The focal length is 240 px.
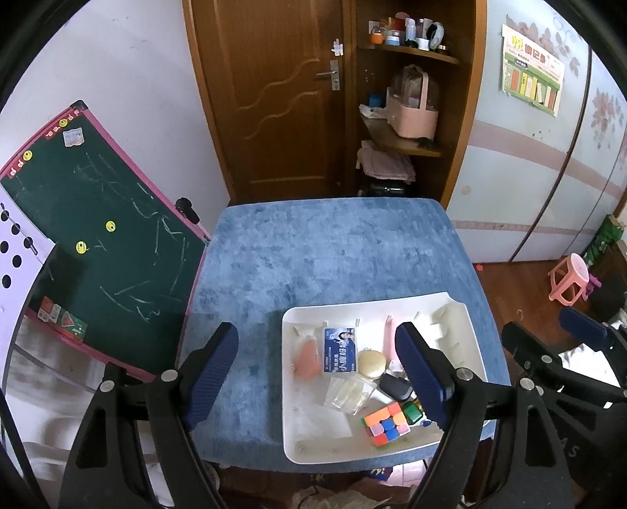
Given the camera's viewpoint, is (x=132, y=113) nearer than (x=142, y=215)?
No

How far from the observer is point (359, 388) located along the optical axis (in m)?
0.33

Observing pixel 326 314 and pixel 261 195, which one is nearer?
pixel 326 314

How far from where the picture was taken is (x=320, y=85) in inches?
40.35

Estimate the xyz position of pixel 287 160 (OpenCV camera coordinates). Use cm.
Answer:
(-17.3, -63.4, 140.6)

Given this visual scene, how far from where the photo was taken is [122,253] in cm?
43.6

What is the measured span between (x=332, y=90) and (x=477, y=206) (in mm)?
941

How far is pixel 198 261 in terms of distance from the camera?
0.69 m

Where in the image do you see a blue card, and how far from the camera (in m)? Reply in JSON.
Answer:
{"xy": [339, 349], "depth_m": 0.362}

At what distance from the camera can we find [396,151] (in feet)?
2.64

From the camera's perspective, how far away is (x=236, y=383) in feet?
1.19

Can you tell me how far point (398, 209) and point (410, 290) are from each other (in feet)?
0.83

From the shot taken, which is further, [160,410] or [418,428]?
[418,428]

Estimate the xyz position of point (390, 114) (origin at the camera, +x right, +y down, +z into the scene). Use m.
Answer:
(0.335, -0.653, 0.886)

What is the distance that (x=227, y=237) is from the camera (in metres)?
0.58

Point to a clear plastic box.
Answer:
[349, 392]

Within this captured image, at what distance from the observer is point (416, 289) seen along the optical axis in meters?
0.46

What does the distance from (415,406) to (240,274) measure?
425mm

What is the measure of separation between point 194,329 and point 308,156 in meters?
1.25
